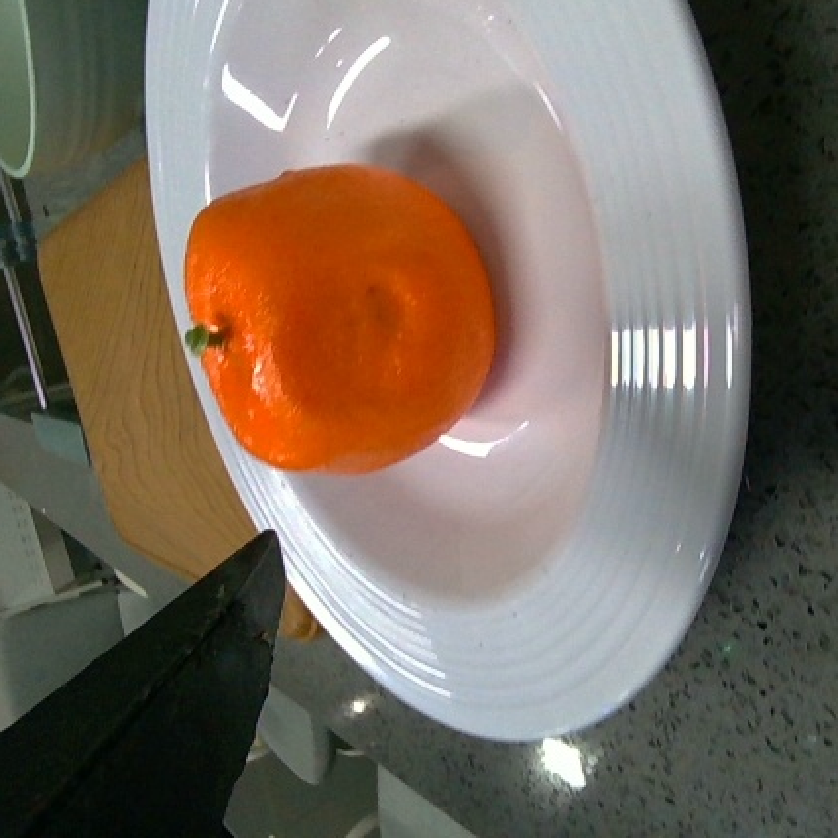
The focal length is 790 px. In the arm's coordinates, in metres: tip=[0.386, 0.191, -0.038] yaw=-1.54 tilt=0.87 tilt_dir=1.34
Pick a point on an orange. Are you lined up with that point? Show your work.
Orange: pixel (343, 315)
Spot straight below the gripper: (710, 490)
Offset right in the picture ≈ -0.078 m
Offset up in the picture ≈ 0.013 m
Picture right, in the arm's axes = (cos(yaw), sin(yaw)) = (cos(-1.54), sin(-1.54)) = (0.031, -1.000)
Picture up, in the arm's axes = (-sin(yaw), cos(yaw)) = (1.000, 0.031)
Move = offset right × picture right + offset up × picture up = -0.078 × (0.031, -1.000) + 0.013 × (1.000, 0.031) = (0.011, 0.078) m
Goal = tip + move = (0.386, 0.191) + (0.011, 0.078) = (0.397, 0.269) m
Length of the move = √(0.011² + 0.078²) = 0.079 m
Lined up (within 0.02 m)? 0.079 ≥ 0.02, so no
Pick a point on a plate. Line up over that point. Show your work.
Plate: pixel (681, 368)
Spot straight below the gripper: (710, 490)
Offset right in the picture ≈ -0.006 m
Offset up in the picture ≈ 0.017 m
Picture right, in the arm's axes = (cos(yaw), sin(yaw)) = (cos(-1.54), sin(-1.54)) = (0.031, -1.000)
Picture up, in the arm's axes = (-sin(yaw), cos(yaw)) = (1.000, 0.031)
Move = offset right × picture right + offset up × picture up = -0.006 × (0.031, -1.000) + 0.017 × (1.000, 0.031) = (0.017, 0.007) m
Goal = tip + move = (0.386, 0.191) + (0.017, 0.007) = (0.403, 0.198) m
Length of the move = √(0.017² + 0.007²) = 0.018 m
Already lined up (within 0.02 m)? 0.018 < 0.02, so yes
